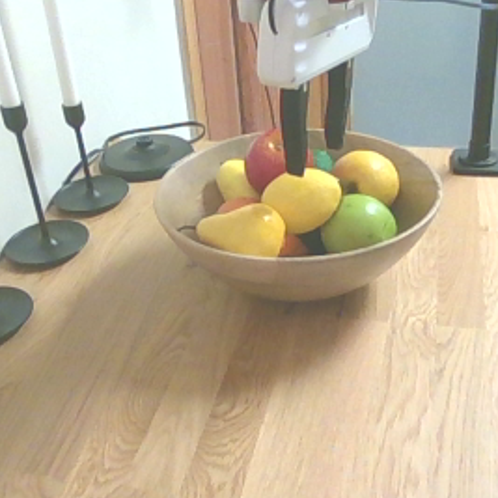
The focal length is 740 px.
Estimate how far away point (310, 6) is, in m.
0.642
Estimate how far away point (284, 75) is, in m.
0.637
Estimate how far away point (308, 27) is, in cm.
65.4
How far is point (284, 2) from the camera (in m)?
0.626
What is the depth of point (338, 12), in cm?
70.5
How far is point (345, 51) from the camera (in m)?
0.734
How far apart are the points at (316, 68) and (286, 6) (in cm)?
7.4
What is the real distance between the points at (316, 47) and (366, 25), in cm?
12.4
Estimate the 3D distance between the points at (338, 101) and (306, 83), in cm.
10.0
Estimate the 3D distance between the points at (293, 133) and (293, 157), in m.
0.027
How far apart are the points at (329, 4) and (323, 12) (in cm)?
1.0
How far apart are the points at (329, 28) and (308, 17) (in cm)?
4.9
